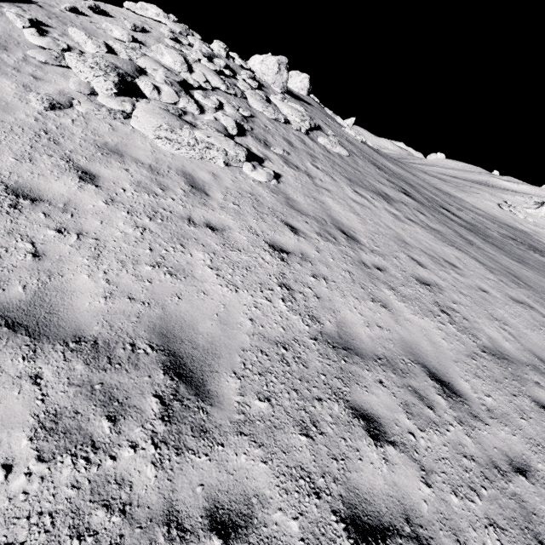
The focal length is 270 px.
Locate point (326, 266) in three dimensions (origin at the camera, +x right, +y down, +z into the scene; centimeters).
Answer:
(115, -14, 577)

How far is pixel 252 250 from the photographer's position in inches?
202

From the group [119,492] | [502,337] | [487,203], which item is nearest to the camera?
[119,492]

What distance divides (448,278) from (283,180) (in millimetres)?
5713

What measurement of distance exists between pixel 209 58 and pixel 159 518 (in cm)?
1809

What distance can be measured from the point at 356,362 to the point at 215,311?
7.44 feet

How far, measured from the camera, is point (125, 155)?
572cm

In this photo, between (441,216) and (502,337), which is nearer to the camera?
(502,337)

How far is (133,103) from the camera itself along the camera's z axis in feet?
24.1

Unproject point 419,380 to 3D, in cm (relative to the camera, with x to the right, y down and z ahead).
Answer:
(235, 173, 437)

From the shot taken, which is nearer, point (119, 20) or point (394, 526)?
point (394, 526)

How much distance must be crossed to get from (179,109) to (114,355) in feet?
27.0

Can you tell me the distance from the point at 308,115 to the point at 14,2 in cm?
1265

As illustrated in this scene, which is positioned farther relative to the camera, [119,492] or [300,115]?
[300,115]

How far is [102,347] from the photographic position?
9.60 feet

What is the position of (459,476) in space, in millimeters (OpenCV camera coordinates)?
(2286, 2494, 3332)

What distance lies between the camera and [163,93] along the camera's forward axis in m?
8.47

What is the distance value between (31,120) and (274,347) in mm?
6309

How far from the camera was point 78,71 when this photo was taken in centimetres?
716

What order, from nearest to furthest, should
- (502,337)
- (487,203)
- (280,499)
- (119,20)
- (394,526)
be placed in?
(280,499), (394,526), (502,337), (119,20), (487,203)

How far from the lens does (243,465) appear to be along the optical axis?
2582 mm

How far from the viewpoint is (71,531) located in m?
1.91

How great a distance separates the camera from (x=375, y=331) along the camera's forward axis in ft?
16.0
